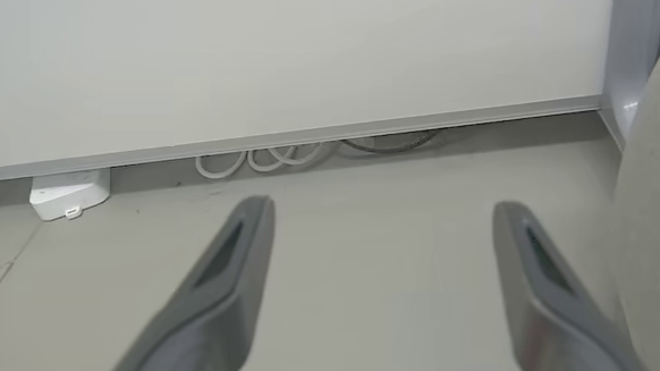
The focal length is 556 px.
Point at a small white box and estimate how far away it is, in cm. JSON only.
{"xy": [68, 194], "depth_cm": 71.6}
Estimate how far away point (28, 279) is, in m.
0.65
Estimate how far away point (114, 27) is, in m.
0.56
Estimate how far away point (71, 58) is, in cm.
58.9
